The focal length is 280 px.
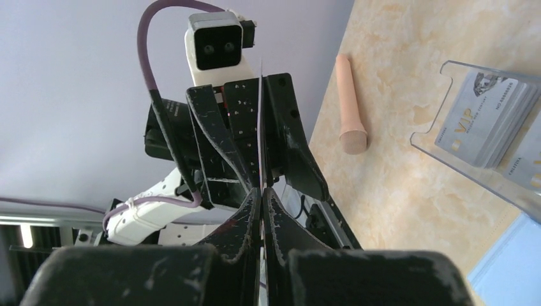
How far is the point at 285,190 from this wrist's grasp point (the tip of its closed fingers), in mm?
747

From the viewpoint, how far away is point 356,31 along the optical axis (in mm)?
582

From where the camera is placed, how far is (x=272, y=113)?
23.7 cm

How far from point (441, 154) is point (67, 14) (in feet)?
2.48

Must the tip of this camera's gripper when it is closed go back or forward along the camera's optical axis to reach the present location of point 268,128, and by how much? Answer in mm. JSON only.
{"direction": "forward", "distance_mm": 101}

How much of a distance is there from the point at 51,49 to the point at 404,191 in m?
0.77

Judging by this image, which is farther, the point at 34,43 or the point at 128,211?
the point at 34,43

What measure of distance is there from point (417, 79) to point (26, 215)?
101.5 centimetres

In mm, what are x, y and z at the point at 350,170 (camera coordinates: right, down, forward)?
(157, 31, 544)

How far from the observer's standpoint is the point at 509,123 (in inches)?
10.02

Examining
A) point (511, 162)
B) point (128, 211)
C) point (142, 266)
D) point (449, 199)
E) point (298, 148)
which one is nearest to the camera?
point (142, 266)

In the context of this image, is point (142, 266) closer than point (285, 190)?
Yes

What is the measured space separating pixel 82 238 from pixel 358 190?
2.641 ft

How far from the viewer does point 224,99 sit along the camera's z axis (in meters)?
0.24

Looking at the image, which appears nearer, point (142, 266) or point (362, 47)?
point (142, 266)

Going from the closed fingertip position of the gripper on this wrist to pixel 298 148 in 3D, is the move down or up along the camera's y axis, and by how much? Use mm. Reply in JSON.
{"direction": "up", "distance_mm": 25}

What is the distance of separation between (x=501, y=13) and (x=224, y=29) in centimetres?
29.8

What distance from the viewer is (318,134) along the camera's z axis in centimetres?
70.9

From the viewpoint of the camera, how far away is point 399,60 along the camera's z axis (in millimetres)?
442

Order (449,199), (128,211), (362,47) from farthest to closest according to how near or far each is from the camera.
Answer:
(362,47) → (128,211) → (449,199)

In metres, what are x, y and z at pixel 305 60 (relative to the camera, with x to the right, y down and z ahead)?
(0.092, -0.245, 0.717)

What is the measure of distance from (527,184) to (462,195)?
6.8 centimetres

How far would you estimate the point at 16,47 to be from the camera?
59.5cm

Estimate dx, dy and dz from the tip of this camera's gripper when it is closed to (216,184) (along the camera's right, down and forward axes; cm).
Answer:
(-4.1, 0.4, 8.2)

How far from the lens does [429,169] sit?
0.36 meters

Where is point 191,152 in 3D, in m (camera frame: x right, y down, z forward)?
(-0.089, -0.003, 0.310)

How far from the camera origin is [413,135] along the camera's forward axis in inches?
15.49
